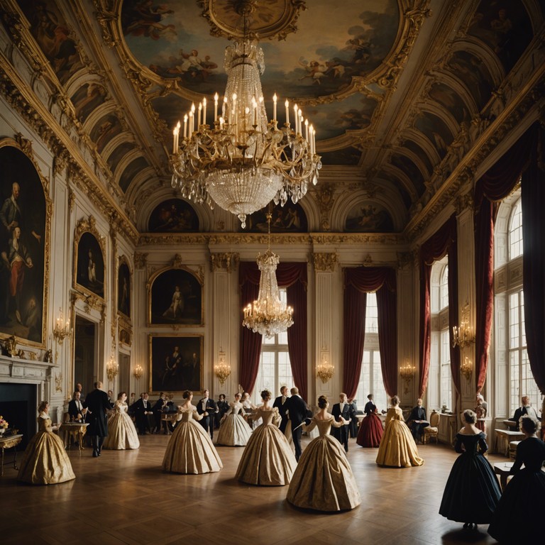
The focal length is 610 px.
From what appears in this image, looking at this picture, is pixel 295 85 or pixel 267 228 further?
pixel 267 228

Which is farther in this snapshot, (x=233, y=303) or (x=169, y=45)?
(x=233, y=303)

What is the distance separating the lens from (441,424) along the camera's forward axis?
1745 cm

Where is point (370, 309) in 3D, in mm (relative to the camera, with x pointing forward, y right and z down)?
(22469, 3586, 1369)

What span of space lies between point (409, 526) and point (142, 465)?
638 cm

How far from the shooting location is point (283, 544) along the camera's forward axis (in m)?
6.45

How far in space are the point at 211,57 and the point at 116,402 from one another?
28.3 feet

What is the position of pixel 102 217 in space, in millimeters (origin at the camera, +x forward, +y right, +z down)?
(17766, -4939, -1598)

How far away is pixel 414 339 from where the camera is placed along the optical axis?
2127 centimetres

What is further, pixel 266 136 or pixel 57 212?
pixel 57 212

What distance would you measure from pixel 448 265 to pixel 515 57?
6.18 metres

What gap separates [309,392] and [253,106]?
13782 mm

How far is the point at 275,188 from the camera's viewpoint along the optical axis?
9891mm

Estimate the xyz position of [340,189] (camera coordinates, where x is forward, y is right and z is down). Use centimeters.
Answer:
(2244, 249, -303)

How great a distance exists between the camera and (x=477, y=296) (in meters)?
14.1

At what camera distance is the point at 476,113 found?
14.0 metres

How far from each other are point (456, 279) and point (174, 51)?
902 cm

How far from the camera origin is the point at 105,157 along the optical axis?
17578 millimetres

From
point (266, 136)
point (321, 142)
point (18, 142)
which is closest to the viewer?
point (266, 136)

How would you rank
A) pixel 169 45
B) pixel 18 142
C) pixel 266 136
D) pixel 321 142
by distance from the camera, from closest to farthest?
1. pixel 266 136
2. pixel 18 142
3. pixel 169 45
4. pixel 321 142

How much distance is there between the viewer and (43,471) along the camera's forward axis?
31.5 feet

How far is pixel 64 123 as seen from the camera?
46.0 ft

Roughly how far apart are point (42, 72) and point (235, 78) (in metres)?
4.40
